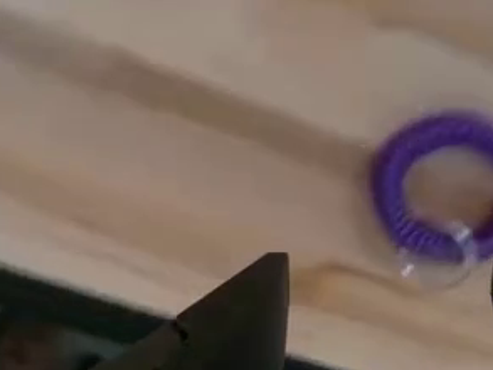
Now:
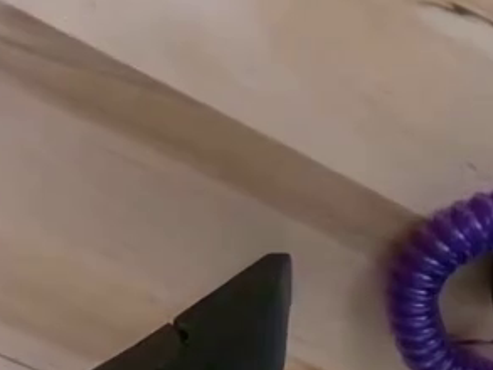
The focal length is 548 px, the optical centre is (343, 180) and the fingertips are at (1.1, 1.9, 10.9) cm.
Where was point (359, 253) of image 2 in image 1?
[344, 172]
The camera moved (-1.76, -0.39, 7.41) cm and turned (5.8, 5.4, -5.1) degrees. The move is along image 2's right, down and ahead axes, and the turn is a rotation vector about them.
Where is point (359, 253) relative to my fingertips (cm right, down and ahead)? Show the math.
Match in image 1: (344, 172)
Lens distortion: small
Corrected for the turn = (344, 172) rotated by (-5.8, -5.4, 5.1) degrees = (290, 225)
Disparity in x = 290 - 359 = -69 px
Pixels from centre = 290 - 343 = -53 px
Depth = (focal length * move right - pixels from centre * move ahead) / disparity = (548 * (-1.76) - (-53) * 7.41) / (-69) = (-964.48 - (-392.73)) / (-69) = -571.75 / (-69) = 8.3 cm
Right of the camera = (x - centre x) * depth / focal length = (359 - 343) * 8.3 / 548 = 0.2 cm
Down from the camera = (y - centre y) * depth / focal length = (253 - 180) * 8.3 / 548 = 1.1 cm
From the fingertips = (right, down, depth) - fingertips = (0.2, 1.1, 8.3) - (1.1, 1.9, 10.9) = (-0.9, -0.8, -2.6) cm
Between the fingers? maybe
